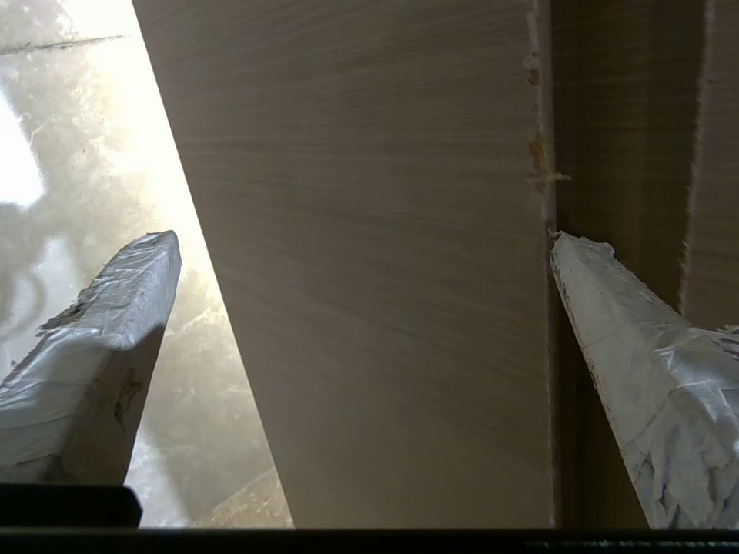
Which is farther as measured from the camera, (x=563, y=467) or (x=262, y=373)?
(x=262, y=373)

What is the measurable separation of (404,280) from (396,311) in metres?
0.02

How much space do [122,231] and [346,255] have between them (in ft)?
1.26

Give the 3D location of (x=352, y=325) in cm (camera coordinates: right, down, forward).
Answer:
(-0.8, 2.1, 21.6)

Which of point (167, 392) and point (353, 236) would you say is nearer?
point (353, 236)

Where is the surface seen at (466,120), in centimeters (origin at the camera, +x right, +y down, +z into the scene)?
(2.7, -4.4, 14.0)

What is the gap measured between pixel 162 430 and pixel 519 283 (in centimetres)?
53.2

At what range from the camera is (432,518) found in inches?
9.20

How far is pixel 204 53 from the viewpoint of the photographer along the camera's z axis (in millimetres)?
216

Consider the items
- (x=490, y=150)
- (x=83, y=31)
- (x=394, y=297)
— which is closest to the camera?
(x=490, y=150)

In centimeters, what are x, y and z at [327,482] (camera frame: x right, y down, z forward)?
(-2.7, 12.9, 30.8)

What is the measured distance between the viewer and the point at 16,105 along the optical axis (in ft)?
1.35

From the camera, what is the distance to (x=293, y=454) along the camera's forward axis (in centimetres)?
32.9

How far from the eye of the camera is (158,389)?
0.55m

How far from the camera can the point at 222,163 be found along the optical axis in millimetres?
241

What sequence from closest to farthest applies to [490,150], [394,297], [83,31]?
[490,150]
[394,297]
[83,31]

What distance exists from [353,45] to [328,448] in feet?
0.71

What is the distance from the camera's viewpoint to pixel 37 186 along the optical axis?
43.4 centimetres

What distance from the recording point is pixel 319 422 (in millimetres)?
280

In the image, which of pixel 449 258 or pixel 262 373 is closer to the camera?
pixel 449 258

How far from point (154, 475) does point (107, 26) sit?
0.48m

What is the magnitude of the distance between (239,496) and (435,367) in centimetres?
54.5

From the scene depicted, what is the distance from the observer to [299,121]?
0.19 metres
